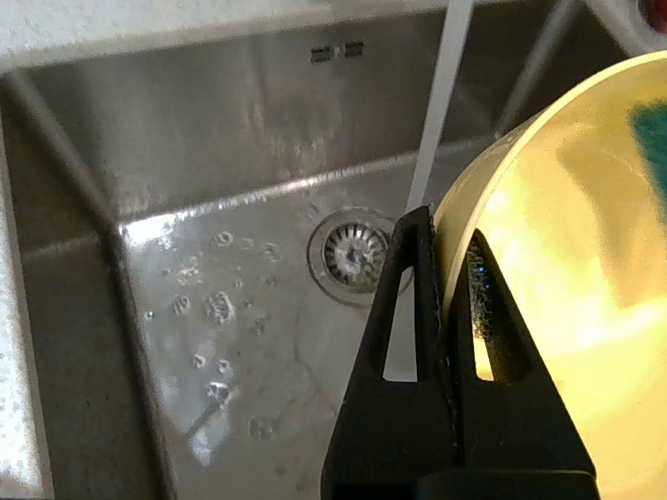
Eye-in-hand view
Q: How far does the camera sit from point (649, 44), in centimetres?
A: It's 39.4 centimetres away.
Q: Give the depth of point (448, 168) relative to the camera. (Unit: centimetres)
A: I'd say 55.8 centimetres.
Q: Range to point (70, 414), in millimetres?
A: Estimated at 298 millimetres.
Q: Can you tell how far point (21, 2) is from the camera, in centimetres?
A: 38.2 centimetres from the camera.
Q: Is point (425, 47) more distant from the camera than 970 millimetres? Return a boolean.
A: False
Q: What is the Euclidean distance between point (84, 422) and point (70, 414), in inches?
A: My estimate is 0.7 inches.
